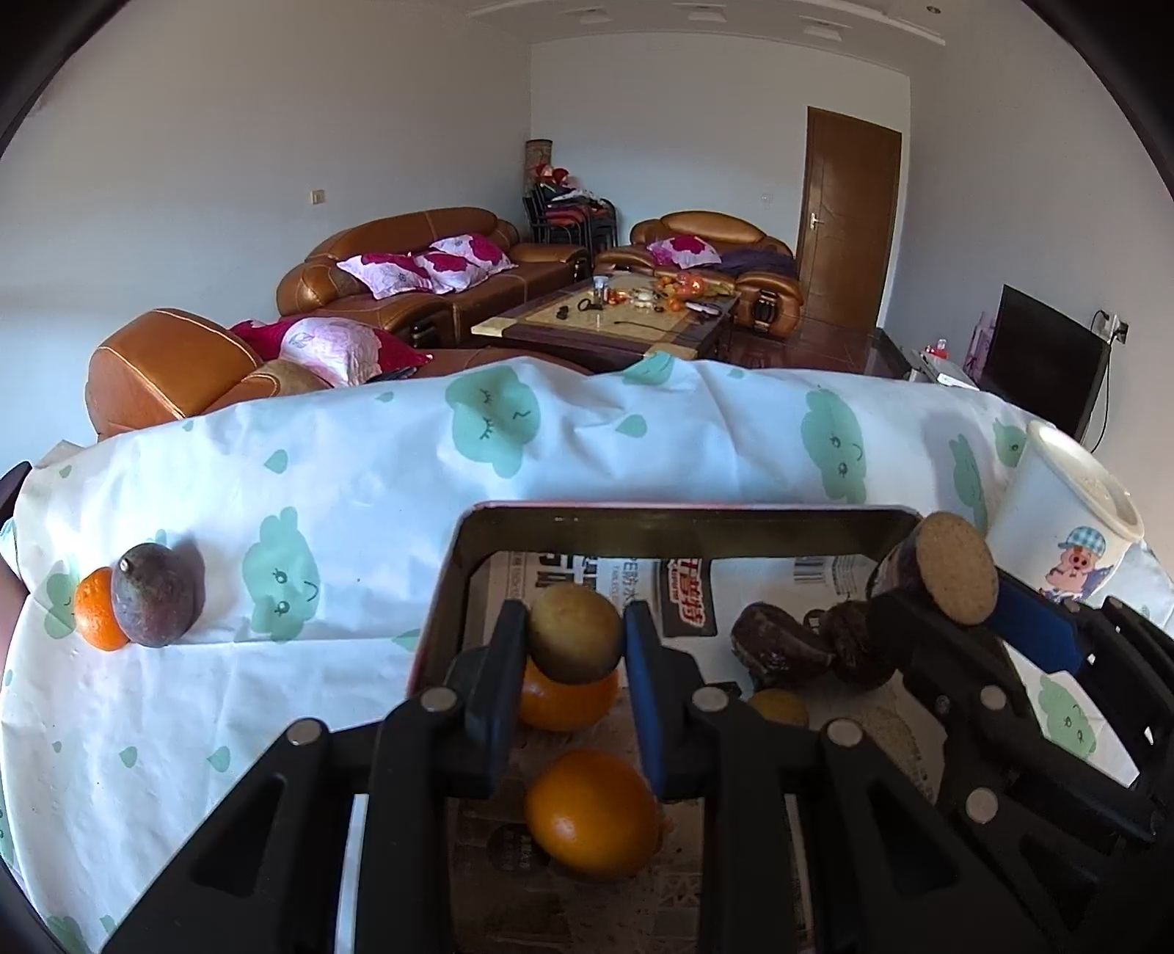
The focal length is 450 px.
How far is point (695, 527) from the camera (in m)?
0.172
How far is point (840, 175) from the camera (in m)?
2.690
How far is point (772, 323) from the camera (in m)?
2.817
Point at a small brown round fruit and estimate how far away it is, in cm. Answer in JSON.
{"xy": [577, 634], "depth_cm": 10.5}
